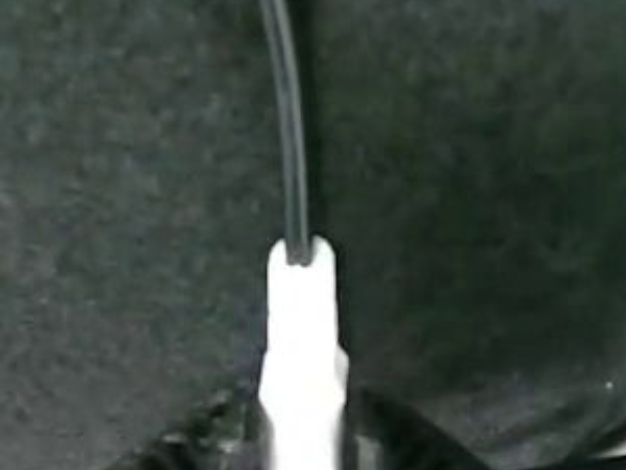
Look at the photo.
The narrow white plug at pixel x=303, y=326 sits 4.4 in from the camera.
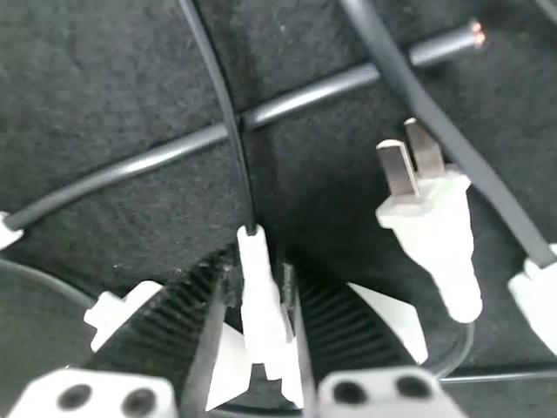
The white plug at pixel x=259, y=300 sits 4.4 in from the camera.
